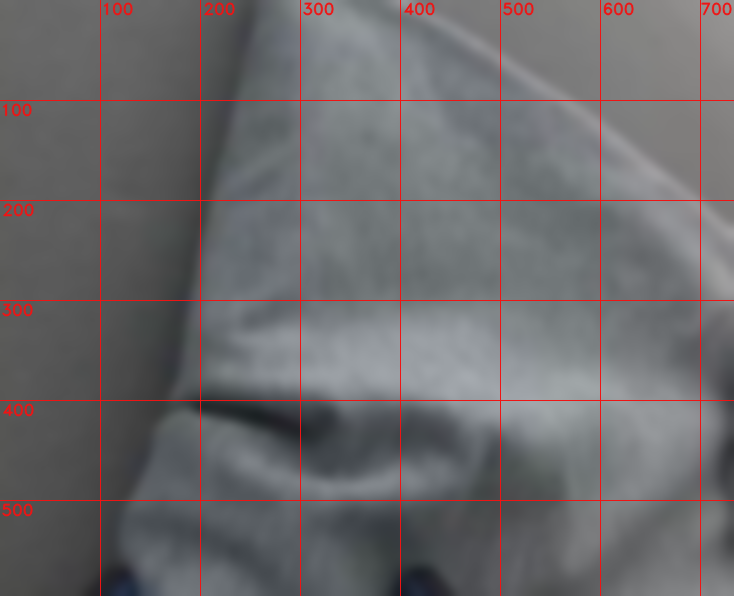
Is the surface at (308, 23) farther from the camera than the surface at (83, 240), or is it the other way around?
surface at (308, 23)
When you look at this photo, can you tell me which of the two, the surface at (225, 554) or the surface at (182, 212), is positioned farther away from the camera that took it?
surface at (182, 212)
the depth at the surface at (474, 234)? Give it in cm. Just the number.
20.5
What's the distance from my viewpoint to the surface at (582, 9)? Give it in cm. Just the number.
36.5
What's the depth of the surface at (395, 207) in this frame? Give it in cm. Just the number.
19.3
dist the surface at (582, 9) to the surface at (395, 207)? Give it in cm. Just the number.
22.8
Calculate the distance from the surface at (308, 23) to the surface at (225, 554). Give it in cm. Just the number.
13.6
